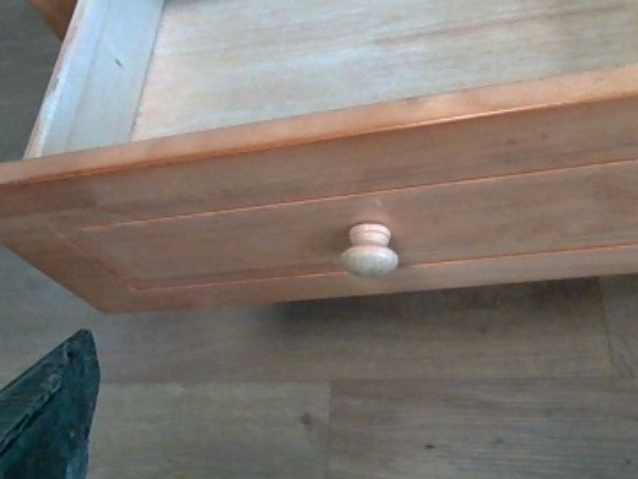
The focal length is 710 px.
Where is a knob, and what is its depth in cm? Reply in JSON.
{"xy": [366, 251], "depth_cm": 30.4}
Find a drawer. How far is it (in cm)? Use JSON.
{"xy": [455, 198], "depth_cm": 29.0}
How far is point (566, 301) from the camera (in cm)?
61.4
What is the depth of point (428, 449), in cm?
58.6
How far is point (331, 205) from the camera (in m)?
0.302
